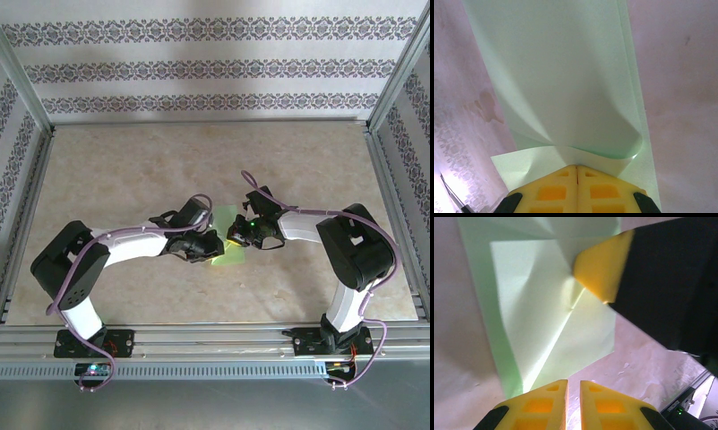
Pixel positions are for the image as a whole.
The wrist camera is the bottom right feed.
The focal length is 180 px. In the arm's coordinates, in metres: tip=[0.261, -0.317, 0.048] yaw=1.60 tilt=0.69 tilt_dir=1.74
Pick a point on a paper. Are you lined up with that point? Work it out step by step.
Paper: at (545, 305)
Where the gripper would land if lowered straight down: (543, 361)
Error right in the image ≈ 0.003 m
Error up in the image ≈ 0.039 m
Image right, in the arm's axes = (cos(yaw), sin(yaw)) = (cos(1.60), sin(1.60)) = (-0.029, 1.000)
Image up, in the arm's axes = (-sin(yaw), cos(yaw)) = (-1.000, -0.029)
Move = error right × image right + error up × image up = 0.003 × (-0.029, 1.000) + 0.039 × (-1.000, -0.029) = (-0.039, 0.002) m
Goal = tip + move = (0.261, -0.317) + (-0.039, 0.002) = (0.222, -0.315) m
Distance to move = √((-0.039)² + 0.002²) = 0.039 m
Lined up (within 0.02 m)? 0.039 ≥ 0.02, so no
